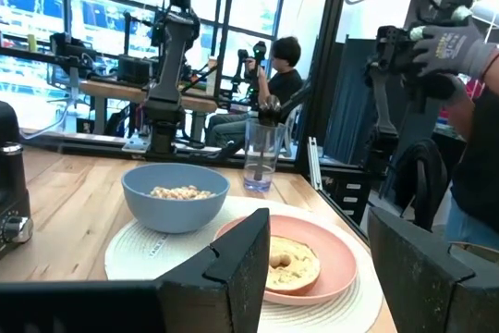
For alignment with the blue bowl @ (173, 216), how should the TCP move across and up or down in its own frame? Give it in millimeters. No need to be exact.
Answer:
left 168 millimeters, then down 138 millimeters
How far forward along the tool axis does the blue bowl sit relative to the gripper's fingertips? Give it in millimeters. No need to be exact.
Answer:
253 millimeters
